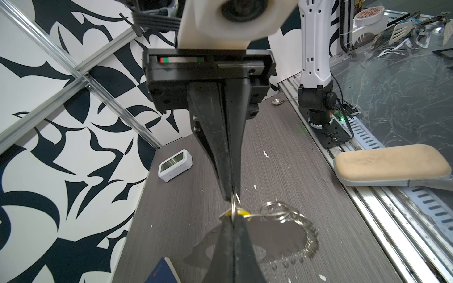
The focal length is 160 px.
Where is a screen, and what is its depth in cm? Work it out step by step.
Position in the image: (175, 165)
Edges: (169, 157), (179, 174)
Apparent span = √((179 - 169)² + (174 - 157)²) = 20 px
Actual span ≈ 8.2 cm
Distance from the camera = focal length · actual span / apparent span = 160 · 8.2 / 20 = 65.6 cm
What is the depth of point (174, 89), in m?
0.119
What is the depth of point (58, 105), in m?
0.536
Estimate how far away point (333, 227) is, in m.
0.336
